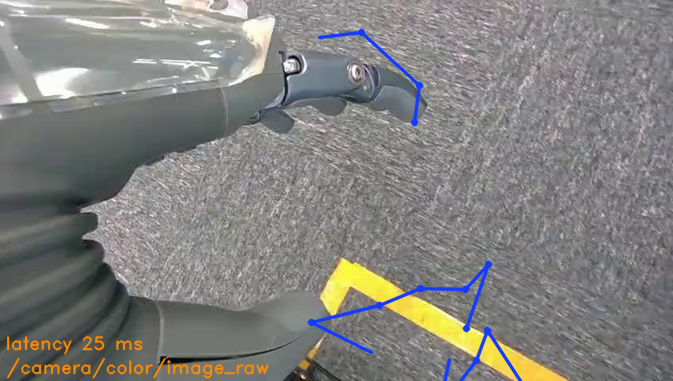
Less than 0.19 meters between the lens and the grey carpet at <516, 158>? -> no
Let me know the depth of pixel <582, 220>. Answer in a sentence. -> The camera sees pixel <582, 220> at a depth of 0.446 meters.
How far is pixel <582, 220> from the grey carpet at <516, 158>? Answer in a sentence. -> Between pixel <582, 220> and the grey carpet at <516, 158>, the distance is 0.115 meters.
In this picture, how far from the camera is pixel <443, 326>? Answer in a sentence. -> Pixel <443, 326> has a depth from the camera of 0.456 meters.
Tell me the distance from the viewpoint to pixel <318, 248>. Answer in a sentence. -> The picture puts pixel <318, 248> at a depth of 0.516 meters.
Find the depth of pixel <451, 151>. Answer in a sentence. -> The distance from the camera to pixel <451, 151> is 0.503 meters.
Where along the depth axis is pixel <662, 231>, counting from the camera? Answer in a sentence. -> The range from the camera to pixel <662, 231> is 0.424 meters.
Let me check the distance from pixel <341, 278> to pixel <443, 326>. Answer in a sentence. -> The direct distance between pixel <341, 278> and pixel <443, 326> works out to 0.152 meters.
